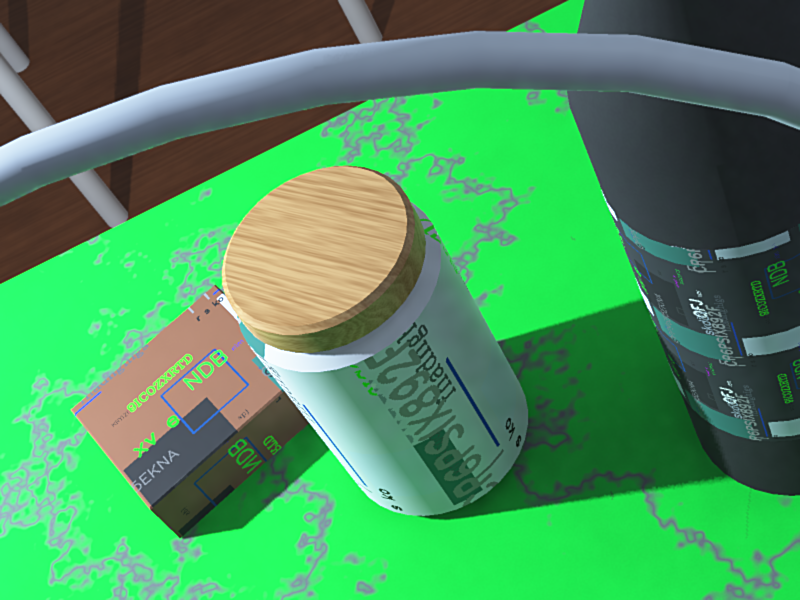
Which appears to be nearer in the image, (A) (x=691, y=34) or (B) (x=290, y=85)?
(B) (x=290, y=85)

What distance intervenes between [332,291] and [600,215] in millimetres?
187

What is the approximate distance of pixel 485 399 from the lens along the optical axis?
539mm

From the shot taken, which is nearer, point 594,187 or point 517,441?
point 517,441

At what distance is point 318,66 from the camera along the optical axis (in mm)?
237

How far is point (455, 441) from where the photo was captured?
1.762 feet

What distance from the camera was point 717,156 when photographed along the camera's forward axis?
38.5 cm

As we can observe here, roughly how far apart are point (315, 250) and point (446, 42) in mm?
262

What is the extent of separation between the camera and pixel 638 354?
1.922ft

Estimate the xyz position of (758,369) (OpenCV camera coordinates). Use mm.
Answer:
(111, 22, 464)

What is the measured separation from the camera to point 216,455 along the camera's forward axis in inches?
23.54

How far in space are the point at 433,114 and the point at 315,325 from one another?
247 millimetres

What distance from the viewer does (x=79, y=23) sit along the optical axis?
2072 mm

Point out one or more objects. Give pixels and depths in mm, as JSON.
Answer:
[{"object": "jar", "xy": [376, 339], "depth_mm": 486}]

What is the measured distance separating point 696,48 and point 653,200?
0.170m

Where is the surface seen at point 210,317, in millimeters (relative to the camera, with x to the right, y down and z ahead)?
(-81, 7, 638)

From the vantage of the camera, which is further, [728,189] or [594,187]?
[594,187]

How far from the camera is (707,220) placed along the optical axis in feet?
1.332
